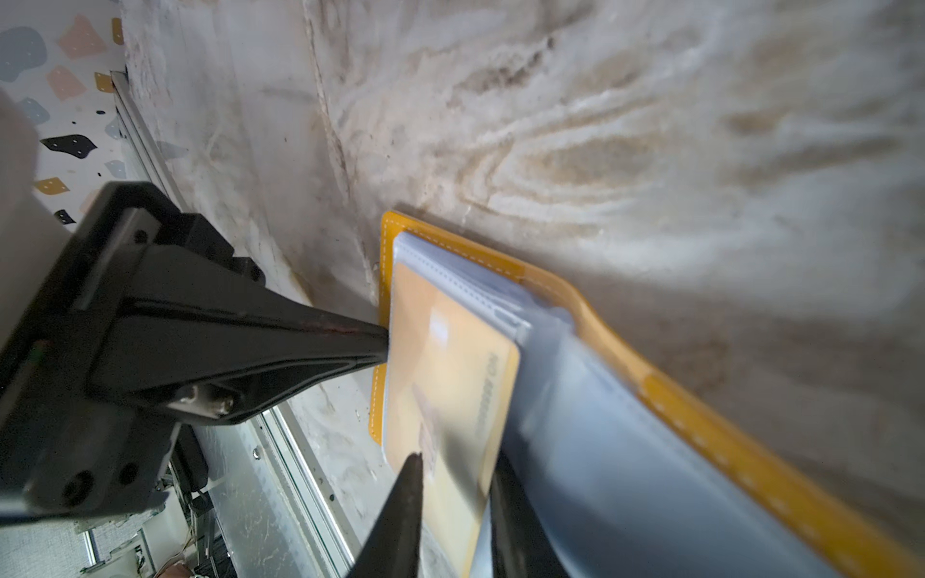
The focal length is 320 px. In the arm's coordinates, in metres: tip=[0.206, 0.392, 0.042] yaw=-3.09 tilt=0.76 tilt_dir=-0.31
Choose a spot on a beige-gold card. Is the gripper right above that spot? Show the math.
Beige-gold card: pixel (454, 362)
Where the gripper would land: (454, 468)
Gap right in the picture ≈ -0.002 m
Gap up in the picture ≈ 0.029 m
Picture right, in the arm's axes = (cos(yaw), sin(yaw)) = (cos(-3.09), sin(-3.09)) = (-0.999, -0.052)
Picture up, in the arm's axes = (-sin(yaw), cos(yaw)) = (0.052, -0.999)
Move = gap right × picture right + gap up × picture up = -0.002 × (-0.999, -0.052) + 0.029 × (0.052, -0.999) = (0.004, -0.029) m
Goal = tip + move = (0.206, 0.392) + (0.004, -0.029) = (0.210, 0.363) m
Distance to move = √(0.004² + (-0.029)²) = 0.029 m
Lined up (within 0.02 m)? 0.029 ≥ 0.02, so no
